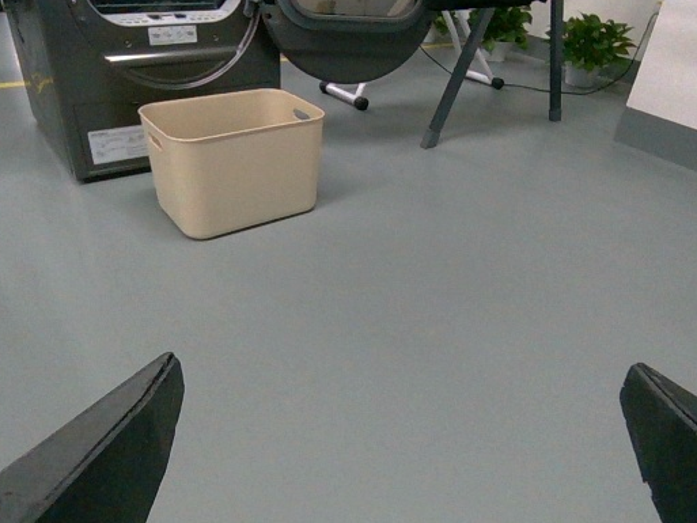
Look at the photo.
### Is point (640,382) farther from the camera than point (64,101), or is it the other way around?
Point (64,101).

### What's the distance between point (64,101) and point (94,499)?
137.8 centimetres.

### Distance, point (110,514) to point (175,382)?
2.6 centimetres.

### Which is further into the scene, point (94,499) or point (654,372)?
Point (654,372).

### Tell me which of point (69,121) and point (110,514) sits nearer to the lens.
Point (110,514).

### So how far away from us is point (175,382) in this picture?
9.8 centimetres.

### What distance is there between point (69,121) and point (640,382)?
140.6 centimetres.

